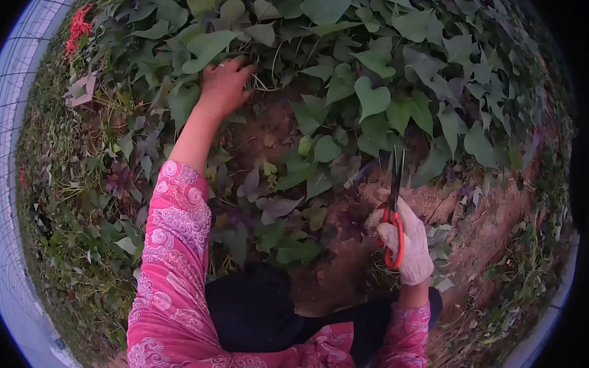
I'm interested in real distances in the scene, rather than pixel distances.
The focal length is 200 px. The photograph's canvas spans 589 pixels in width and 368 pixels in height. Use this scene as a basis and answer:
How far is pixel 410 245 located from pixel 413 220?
0.130 ft

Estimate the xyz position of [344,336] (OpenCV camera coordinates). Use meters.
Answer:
(0.111, 0.314, 0.317)

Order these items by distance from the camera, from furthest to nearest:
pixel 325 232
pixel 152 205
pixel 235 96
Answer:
pixel 325 232 → pixel 235 96 → pixel 152 205

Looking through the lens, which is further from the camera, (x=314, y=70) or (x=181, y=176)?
(x=314, y=70)

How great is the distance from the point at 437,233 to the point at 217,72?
2.352ft

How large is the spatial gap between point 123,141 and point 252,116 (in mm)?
382

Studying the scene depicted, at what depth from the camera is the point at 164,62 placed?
0.928ft

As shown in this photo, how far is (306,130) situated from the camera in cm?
37.5

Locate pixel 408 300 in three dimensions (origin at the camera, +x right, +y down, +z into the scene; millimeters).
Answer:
(196, 195, 255)

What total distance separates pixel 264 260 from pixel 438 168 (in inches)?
17.34

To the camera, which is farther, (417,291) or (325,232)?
(325,232)

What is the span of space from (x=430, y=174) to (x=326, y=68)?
321mm

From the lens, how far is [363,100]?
0.816ft

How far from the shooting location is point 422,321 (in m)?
0.226

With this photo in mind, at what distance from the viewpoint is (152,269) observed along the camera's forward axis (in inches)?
6.44

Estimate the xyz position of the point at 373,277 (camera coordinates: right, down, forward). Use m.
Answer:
(0.223, 0.257, 0.479)

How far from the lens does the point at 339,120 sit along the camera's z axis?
1.230 ft

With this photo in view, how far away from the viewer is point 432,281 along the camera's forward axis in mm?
436

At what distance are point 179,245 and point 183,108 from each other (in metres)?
0.220

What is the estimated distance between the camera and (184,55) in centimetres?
27.6

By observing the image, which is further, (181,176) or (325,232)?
(325,232)

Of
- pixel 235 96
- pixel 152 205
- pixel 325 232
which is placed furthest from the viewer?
pixel 325 232

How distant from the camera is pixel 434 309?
329 mm
